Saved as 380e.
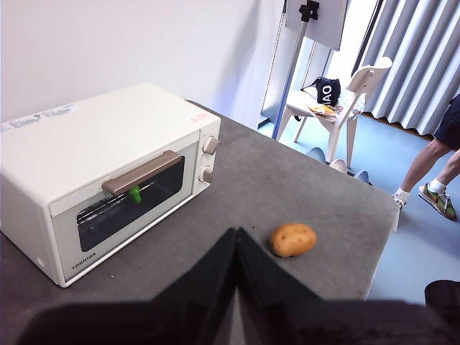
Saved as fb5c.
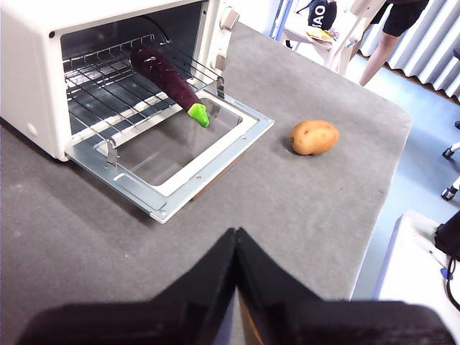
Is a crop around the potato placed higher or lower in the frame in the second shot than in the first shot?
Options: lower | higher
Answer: higher
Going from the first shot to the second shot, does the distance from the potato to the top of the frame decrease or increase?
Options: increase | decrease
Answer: decrease
